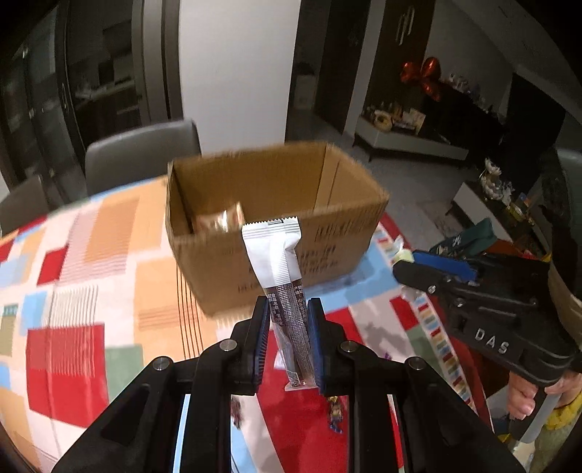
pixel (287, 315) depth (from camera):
4 in.
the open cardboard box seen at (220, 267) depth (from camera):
8 in.
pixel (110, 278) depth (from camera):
12 in.
